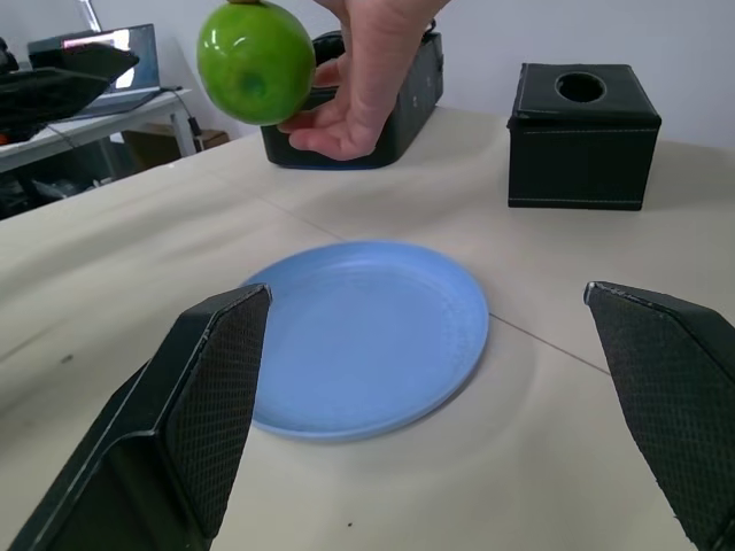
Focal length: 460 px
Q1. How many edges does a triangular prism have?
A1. A triangular prism has nine edges.

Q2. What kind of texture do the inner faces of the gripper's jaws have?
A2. They have a fine, grid-like mesh texture.

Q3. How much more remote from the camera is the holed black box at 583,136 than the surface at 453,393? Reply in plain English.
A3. With the surface at 453,393 set to zero depth, the holed black box at 583,136 sits at 115 mm.

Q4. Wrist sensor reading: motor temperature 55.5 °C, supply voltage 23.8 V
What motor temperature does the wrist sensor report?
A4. The wrist sensor reports a motor temperature of 55.5 °C.

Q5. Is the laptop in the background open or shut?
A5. Open

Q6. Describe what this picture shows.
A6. A hand holds a shiny green apple above a pale table with a blue plate and black containers on it, seen from between two dark gripper jaws.

